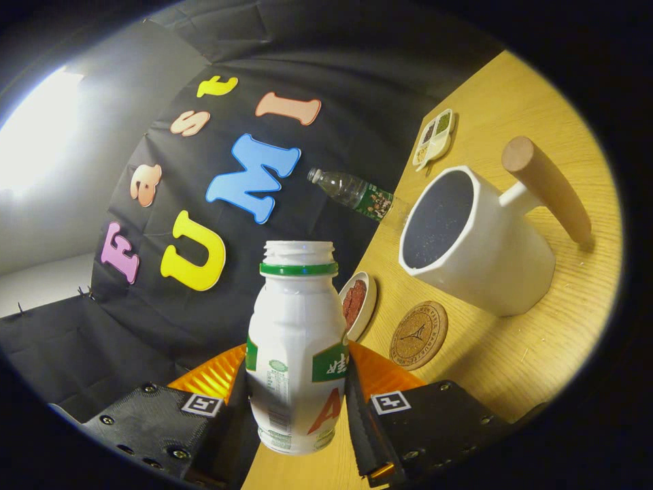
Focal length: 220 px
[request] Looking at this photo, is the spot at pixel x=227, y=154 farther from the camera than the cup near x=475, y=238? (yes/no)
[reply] Yes
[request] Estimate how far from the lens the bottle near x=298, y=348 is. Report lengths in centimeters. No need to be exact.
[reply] 9 centimeters.
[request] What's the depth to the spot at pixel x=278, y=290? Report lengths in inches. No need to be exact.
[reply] 4 inches.
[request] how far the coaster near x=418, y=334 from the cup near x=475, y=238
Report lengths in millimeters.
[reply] About 147 millimeters.
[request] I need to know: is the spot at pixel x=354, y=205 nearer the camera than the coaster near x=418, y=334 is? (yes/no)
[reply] No
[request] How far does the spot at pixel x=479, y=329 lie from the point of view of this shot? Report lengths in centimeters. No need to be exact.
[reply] The spot at pixel x=479, y=329 sits about 12 centimeters away.
